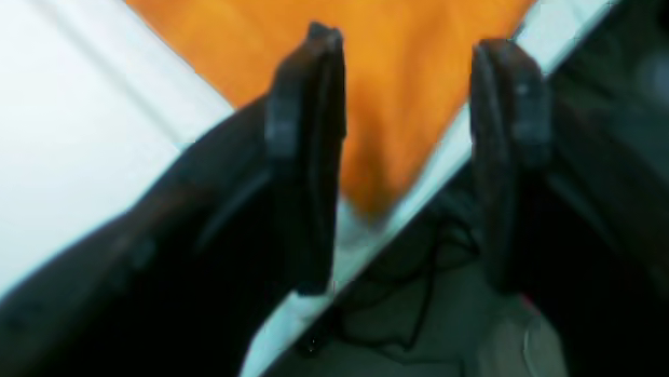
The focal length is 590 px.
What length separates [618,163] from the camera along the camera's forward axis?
74mm

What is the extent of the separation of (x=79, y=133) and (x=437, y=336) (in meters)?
0.858

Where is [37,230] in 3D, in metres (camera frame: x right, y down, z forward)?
(-0.083, 0.011, 0.181)

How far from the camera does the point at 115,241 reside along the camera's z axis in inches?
2.80

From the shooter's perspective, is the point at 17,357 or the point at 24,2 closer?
the point at 17,357

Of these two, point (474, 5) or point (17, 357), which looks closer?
point (17, 357)

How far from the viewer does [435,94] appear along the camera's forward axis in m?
0.190

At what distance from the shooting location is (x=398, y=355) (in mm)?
954

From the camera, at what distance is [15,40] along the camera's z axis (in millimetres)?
175

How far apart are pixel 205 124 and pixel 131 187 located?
0.091 ft

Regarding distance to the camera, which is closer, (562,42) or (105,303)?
(105,303)

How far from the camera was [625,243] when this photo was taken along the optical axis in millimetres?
64

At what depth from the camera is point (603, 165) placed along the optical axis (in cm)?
7.4

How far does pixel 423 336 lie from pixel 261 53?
843 mm

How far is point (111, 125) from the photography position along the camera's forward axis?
18.1 cm

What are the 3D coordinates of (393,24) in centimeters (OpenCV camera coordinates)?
(1.9, -5.3, 18.5)

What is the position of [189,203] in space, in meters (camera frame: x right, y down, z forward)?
(-0.018, 0.002, 0.077)

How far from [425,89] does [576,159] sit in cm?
11.8

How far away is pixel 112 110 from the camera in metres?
0.180

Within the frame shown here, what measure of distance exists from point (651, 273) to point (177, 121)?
149 millimetres

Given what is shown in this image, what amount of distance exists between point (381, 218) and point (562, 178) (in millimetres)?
119
